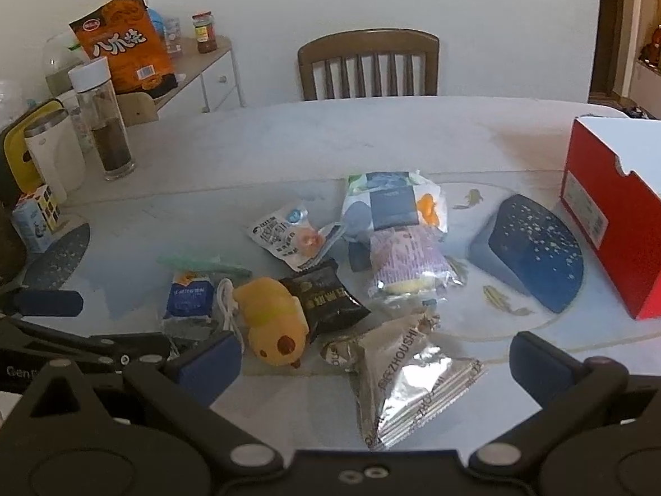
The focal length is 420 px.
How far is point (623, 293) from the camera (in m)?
0.35
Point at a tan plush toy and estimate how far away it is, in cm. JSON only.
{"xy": [272, 313], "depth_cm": 30.7}
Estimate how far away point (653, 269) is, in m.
0.30
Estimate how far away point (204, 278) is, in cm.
38.7
